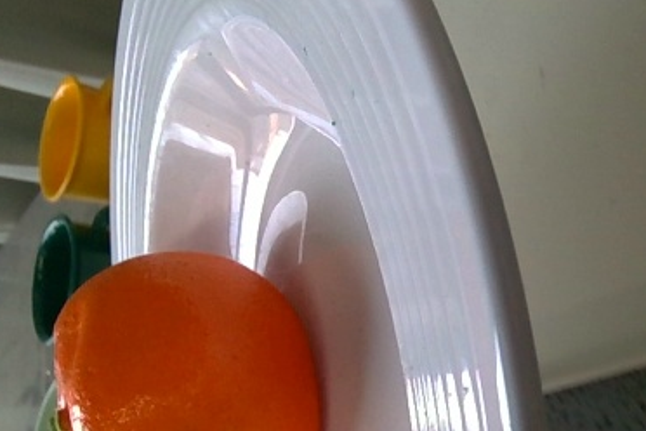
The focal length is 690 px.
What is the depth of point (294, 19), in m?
0.099
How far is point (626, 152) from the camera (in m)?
0.201
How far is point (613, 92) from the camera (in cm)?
20.6
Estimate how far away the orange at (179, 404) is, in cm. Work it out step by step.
True span ≈ 5.5 cm
Endpoints: (60, 417), (317, 390)
Span in the image = √((317 − 60)² + (417 − 390)²) = 258 px
Distance = focal length × true span ÷ span in the image = 690 × 5.5 ÷ 258 = 14.7 cm
